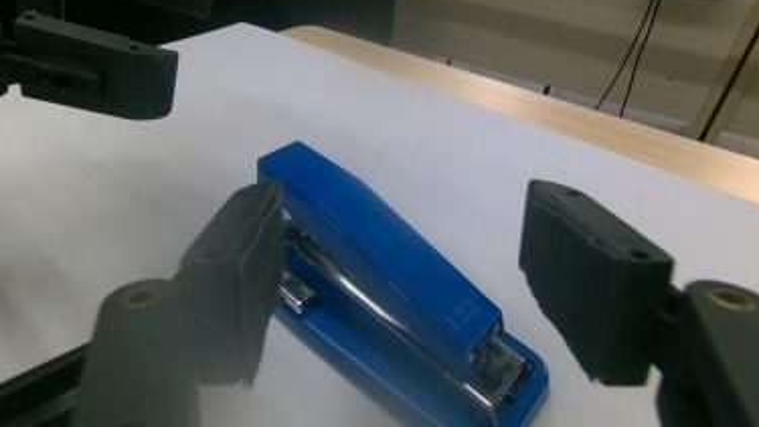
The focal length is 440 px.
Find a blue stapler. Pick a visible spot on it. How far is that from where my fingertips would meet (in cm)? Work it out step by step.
Where the fingertips would meet: pixel (398, 209), depth ≈ 11.2 cm
Blue stapler: pixel (383, 308), depth ≈ 16.1 cm
Forward = object depth − fingertip depth = 16.1 − 11.2 = 4.9 cm
Right of the fingertips ≈ -0.2 cm
Down from the fingertips ≈ 3.9 cm
Distance = √(forward² + right² + down²) = √(4.9² + (-0.2)² + 3.9²) = 6.3 cm
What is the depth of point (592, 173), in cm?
27.2
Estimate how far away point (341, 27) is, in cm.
110.9
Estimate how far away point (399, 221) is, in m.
0.162
